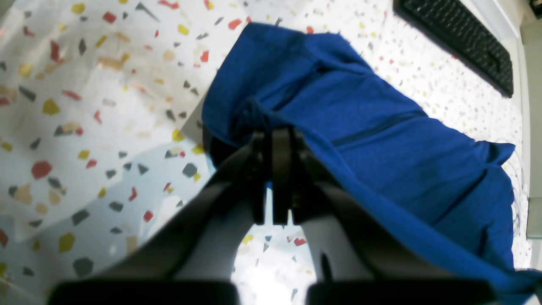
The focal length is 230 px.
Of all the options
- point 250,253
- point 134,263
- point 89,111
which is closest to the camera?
point 134,263

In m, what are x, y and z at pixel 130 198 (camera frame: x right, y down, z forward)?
(-0.129, 0.039, 0.205)

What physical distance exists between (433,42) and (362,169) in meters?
0.34

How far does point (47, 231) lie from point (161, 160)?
99 mm

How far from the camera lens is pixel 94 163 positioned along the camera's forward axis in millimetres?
198

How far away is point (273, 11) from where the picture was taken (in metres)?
0.30

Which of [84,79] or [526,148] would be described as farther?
[526,148]

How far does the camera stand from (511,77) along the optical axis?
557mm

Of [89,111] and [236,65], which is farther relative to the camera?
[236,65]

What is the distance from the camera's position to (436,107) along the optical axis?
1.436 ft

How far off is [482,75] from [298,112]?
51.5 centimetres

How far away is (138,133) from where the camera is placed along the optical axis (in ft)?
0.71

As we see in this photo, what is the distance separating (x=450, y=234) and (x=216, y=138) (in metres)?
0.40

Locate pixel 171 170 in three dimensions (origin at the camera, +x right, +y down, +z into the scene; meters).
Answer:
(-0.100, 0.015, 0.222)

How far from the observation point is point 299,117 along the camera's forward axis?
285 mm

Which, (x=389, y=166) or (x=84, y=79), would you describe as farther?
(x=389, y=166)

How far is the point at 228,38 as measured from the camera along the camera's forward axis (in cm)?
26.8

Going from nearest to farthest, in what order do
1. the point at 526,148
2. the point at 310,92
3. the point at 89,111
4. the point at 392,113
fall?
the point at 89,111
the point at 310,92
the point at 392,113
the point at 526,148

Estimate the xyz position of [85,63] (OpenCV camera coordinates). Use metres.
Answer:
(-0.171, -0.082, 0.205)

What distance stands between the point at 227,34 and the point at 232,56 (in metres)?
0.03

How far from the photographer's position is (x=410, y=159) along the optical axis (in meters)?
0.36

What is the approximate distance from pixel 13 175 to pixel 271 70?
25.0 centimetres

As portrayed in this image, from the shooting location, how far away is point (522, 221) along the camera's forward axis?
1.758ft
